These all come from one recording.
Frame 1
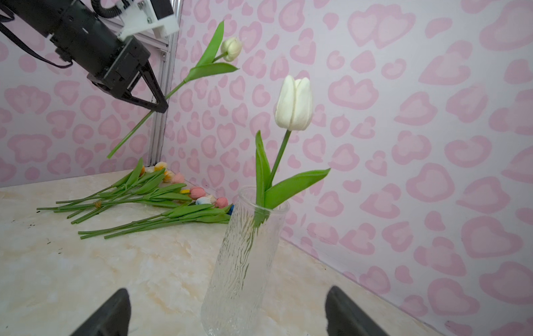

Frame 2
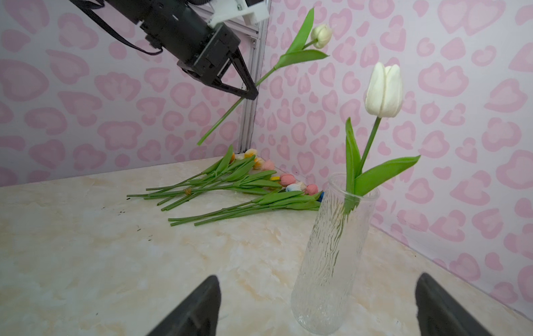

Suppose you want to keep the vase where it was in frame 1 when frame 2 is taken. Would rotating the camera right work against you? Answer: no
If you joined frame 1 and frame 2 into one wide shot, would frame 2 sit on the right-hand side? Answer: no
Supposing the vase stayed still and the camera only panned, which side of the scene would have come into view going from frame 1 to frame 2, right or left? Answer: left
